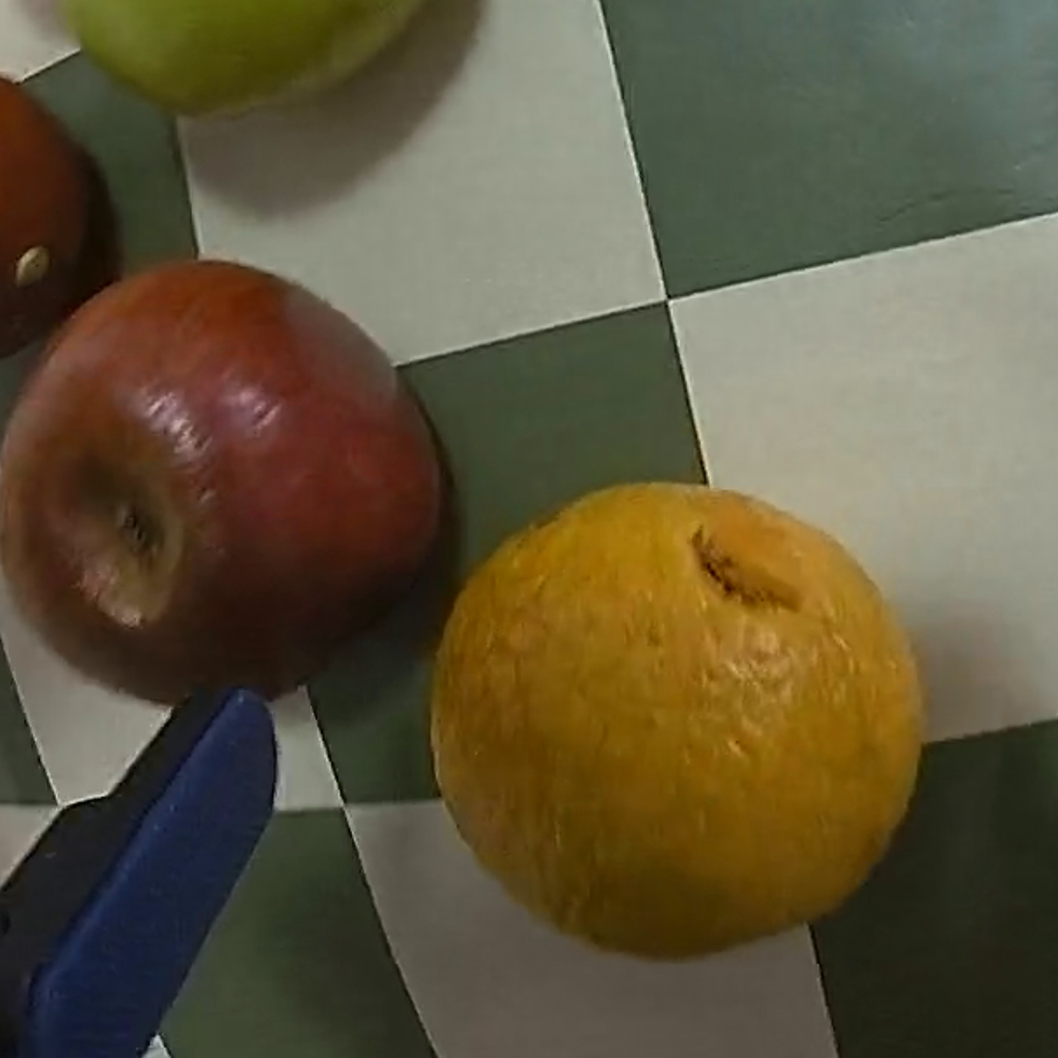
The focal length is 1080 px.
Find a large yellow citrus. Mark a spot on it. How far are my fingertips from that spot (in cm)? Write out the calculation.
Where the fingertips would meet: pixel (693, 688), depth ≈ 12.9 cm
Large yellow citrus: pixel (678, 705), depth ≈ 11.6 cm
Ahead = object depth - fingertip depth = 11.6 - 12.9 = -1.3 cm
Right of the fingertips ≈ -0.2 cm
Down from the fingertips ≈ -0.2 cm
Distance = sqrt(ahead^2 + right^2 + down^2) = sqrt((-1.3)^2 + (-0.2)^2 + (-0.2)^2) = 1.3 cm
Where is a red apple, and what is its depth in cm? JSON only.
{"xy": [215, 469], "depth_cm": 12.6}
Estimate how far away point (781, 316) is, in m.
0.159
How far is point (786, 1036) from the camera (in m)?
0.171
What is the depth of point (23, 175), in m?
0.155
